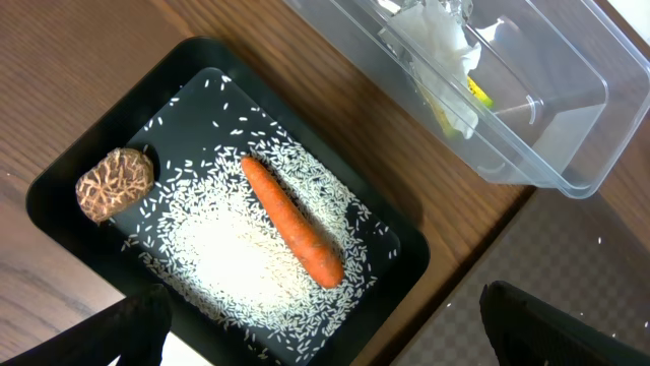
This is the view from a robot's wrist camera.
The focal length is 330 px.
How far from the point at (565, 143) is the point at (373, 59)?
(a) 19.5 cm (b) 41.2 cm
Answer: (a)
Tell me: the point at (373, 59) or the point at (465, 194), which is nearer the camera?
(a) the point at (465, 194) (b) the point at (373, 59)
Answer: (b)
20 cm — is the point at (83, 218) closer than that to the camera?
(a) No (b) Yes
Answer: (a)
